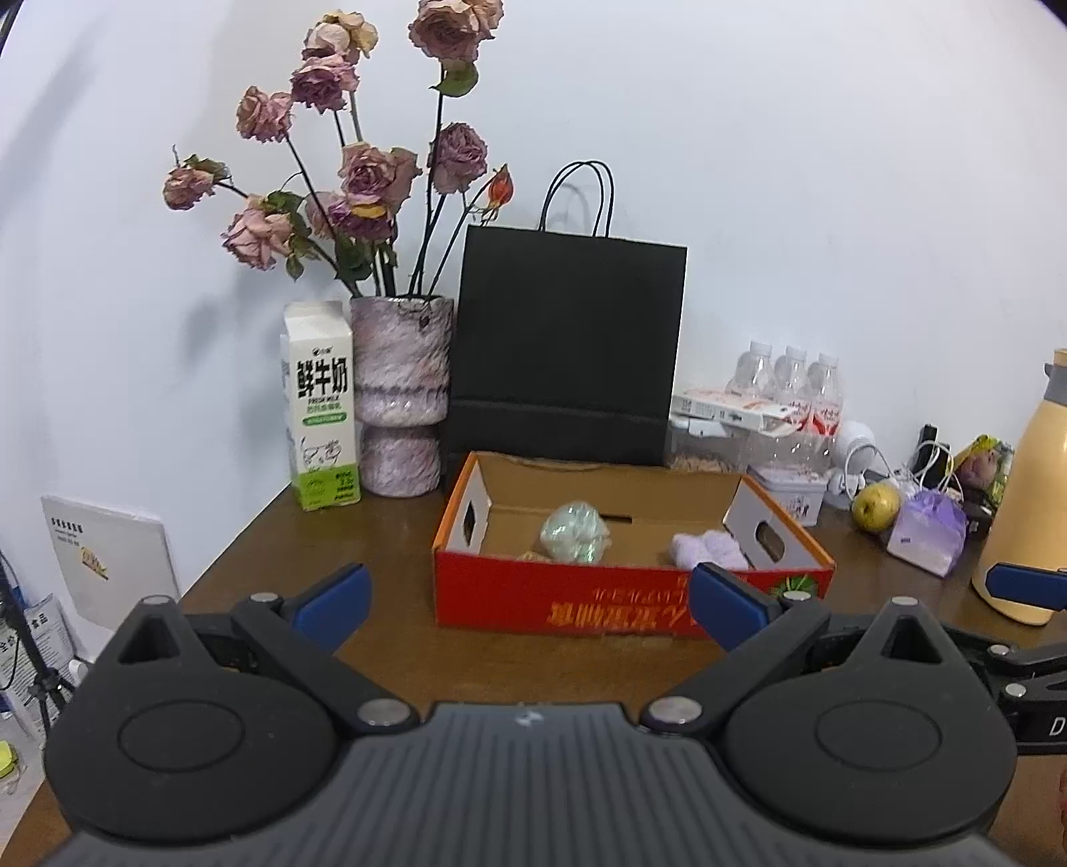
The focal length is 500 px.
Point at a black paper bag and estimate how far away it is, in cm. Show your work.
Pixel: (567, 347)
Edge pixels: (552, 459), (576, 234)
Span in the image = sqrt((576 - 552)^2 + (459 - 234)^2) = 226 px
Real span: about 25.8 cm
Distance from the camera = focal length * real span / span in the image = 500 * 25.8 / 226 = 57.1 cm
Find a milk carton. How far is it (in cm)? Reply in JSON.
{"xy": [321, 407], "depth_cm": 50.9}
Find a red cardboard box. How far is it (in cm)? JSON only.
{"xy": [627, 597], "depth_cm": 35.4}
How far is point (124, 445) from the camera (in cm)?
67.9
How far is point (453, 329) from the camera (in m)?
0.57
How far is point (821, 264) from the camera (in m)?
0.62
